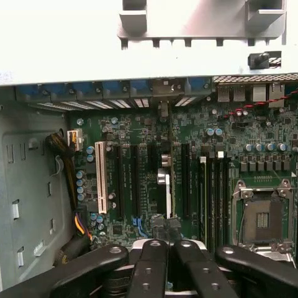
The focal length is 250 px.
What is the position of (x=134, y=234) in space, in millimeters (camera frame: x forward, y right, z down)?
(307, -18, 108)

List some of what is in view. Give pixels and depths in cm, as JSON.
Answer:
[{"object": "empty CPU socket", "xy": [261, 214], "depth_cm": 30.2}, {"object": "gpu", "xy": [168, 192], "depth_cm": 22.2}]

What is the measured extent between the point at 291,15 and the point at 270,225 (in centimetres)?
26.4

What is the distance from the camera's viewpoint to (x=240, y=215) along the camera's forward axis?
302 mm

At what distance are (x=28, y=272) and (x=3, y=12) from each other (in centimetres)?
30.5

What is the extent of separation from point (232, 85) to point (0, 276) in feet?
0.883

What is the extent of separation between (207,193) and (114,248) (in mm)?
214

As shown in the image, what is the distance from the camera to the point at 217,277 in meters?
0.080

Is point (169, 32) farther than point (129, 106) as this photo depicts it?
Yes

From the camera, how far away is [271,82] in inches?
10.13

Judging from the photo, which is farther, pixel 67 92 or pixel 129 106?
pixel 129 106

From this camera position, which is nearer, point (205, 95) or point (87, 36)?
point (205, 95)

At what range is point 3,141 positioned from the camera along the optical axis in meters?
0.173

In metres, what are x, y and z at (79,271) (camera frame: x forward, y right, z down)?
(0.086, -0.025, 0.043)

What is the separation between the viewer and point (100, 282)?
9.3 cm

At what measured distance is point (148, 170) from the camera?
30.1 centimetres

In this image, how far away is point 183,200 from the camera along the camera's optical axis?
0.985 feet

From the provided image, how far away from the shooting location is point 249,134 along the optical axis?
29.5 cm
